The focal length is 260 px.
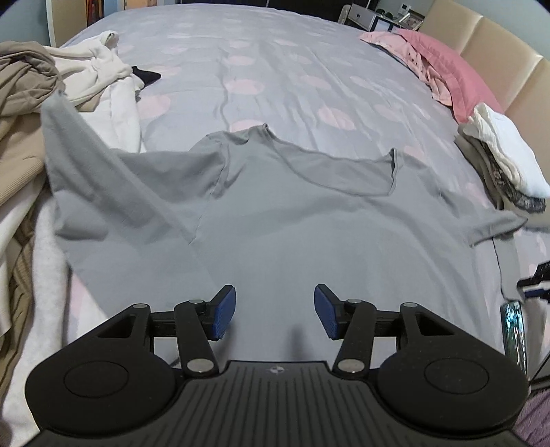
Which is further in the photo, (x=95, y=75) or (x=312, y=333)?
(x=95, y=75)

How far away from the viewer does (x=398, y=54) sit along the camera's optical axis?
0.880 metres

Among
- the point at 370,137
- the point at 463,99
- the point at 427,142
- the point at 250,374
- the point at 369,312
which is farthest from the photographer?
the point at 463,99

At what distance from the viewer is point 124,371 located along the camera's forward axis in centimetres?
5.3

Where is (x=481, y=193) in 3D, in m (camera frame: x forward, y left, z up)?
(0.450, -0.471, 0.093)

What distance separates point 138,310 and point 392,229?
30.1 cm

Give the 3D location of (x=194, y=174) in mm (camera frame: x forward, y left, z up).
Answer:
(256, 87, 63)

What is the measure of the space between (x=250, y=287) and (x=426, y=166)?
377mm

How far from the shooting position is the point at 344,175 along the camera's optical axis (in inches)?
13.43

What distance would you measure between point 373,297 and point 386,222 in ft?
0.352

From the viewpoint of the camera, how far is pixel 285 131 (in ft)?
1.219

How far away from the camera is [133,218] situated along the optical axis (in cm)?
20.5

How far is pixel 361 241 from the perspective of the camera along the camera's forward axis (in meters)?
0.288

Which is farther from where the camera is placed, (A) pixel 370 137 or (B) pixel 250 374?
(A) pixel 370 137

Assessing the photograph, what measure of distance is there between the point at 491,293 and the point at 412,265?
0.630 ft

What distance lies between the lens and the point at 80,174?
0.180m

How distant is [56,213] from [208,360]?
9.38 inches

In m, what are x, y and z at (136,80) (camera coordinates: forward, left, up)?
(0.342, 0.245, 0.268)

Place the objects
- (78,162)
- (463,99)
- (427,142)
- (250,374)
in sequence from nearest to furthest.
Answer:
(250,374) < (78,162) < (427,142) < (463,99)

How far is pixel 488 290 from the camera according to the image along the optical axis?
1.008 ft

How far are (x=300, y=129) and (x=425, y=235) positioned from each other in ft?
0.807

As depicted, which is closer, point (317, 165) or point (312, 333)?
point (312, 333)

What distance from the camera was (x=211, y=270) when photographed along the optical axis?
229mm
